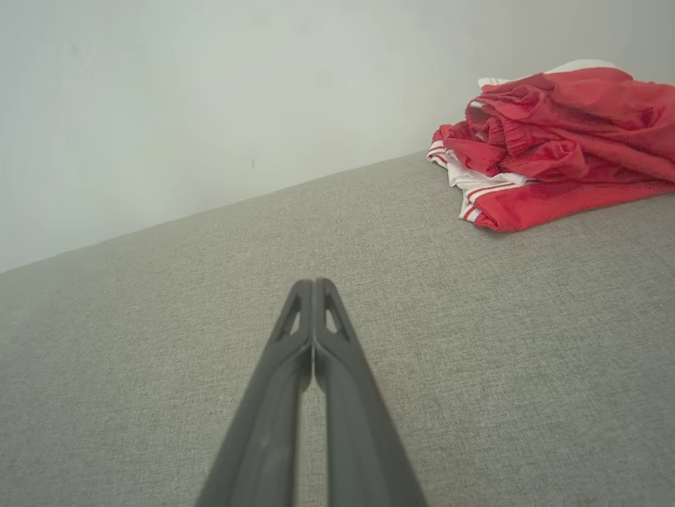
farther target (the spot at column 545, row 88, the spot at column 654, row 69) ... spot at column 654, row 69
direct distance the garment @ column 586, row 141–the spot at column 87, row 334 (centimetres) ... 41.3
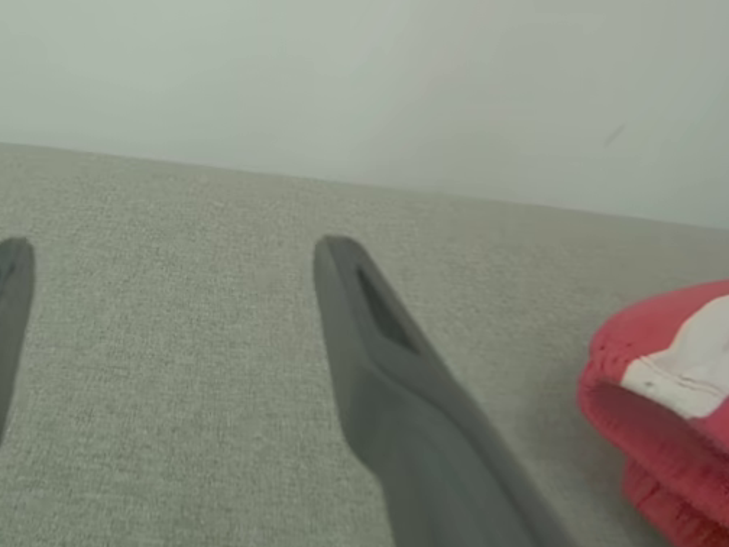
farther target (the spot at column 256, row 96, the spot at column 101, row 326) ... spot at column 256, row 96
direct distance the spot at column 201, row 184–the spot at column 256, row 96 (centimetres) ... 18.8
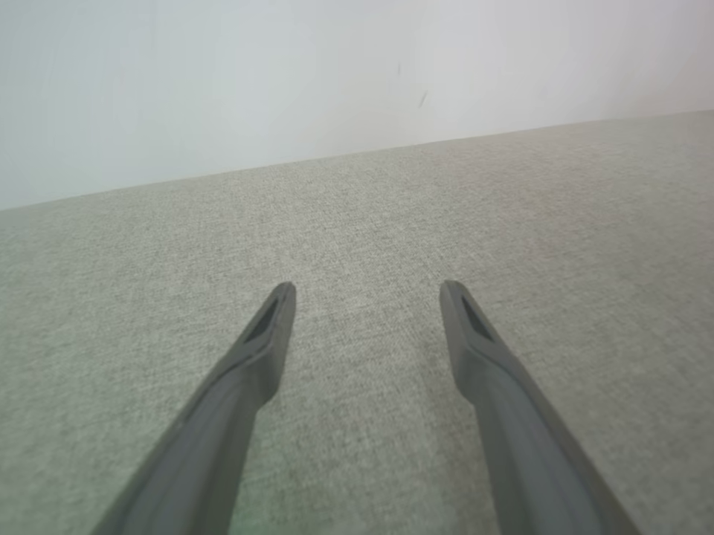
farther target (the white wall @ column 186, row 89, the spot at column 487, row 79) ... spot at column 487, row 79
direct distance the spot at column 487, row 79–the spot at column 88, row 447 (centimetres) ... 52.5
